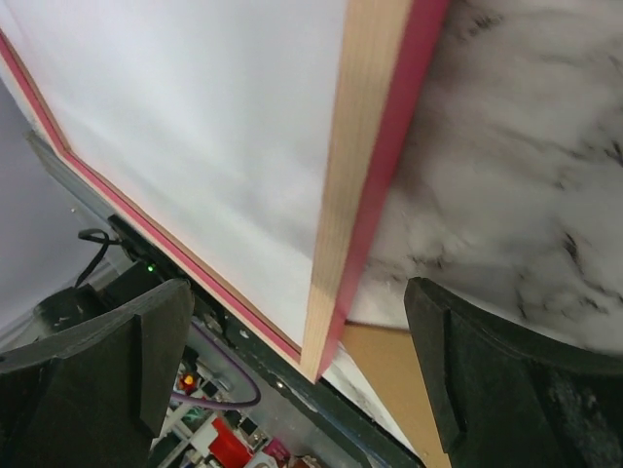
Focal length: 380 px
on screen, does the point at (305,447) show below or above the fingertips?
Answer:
The point at (305,447) appears below the fingertips in the photo.
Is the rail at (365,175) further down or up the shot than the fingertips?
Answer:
In the shot, the rail at (365,175) appears further up.
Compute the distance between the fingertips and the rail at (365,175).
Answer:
Around 0.057 metres, I'd say.
